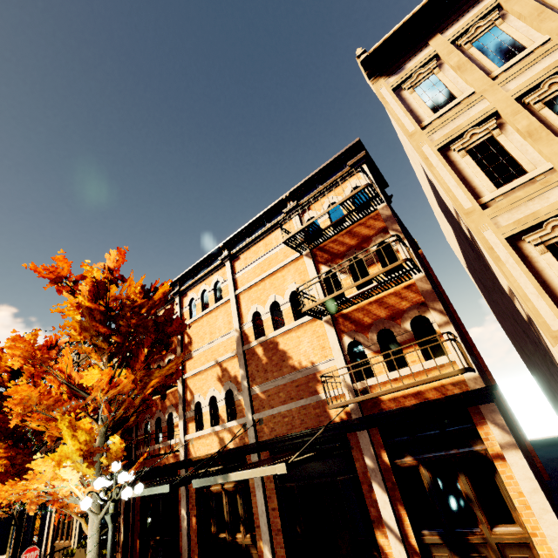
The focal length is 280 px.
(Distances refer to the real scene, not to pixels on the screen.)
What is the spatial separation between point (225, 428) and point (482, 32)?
14830mm

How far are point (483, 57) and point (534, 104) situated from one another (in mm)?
2241

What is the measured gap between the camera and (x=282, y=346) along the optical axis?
10.0 meters

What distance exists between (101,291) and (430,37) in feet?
42.2

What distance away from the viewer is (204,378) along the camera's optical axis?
39.8 feet

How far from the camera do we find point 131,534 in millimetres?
12086

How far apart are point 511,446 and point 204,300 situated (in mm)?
12075

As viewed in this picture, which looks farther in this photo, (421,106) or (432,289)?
(421,106)

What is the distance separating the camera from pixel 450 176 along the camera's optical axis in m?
6.92

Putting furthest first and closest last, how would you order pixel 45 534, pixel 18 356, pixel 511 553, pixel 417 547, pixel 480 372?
1. pixel 45 534
2. pixel 480 372
3. pixel 18 356
4. pixel 417 547
5. pixel 511 553

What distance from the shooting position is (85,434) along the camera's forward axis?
757 centimetres

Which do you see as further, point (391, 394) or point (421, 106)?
point (421, 106)

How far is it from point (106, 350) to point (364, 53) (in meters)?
12.8

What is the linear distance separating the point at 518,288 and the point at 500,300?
554 cm

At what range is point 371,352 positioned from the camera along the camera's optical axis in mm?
8000

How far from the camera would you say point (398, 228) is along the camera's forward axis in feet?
27.4

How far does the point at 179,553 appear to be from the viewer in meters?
10.6

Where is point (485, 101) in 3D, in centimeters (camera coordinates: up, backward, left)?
(441, -694, -513)

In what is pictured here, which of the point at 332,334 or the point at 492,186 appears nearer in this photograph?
the point at 492,186

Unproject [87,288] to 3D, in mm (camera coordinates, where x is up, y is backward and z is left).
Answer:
(-292, -8906, 6109)

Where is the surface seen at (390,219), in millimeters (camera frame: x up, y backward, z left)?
(1841, -8602, -3427)

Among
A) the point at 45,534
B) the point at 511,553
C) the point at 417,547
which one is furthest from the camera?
the point at 45,534

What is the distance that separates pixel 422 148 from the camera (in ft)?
24.9
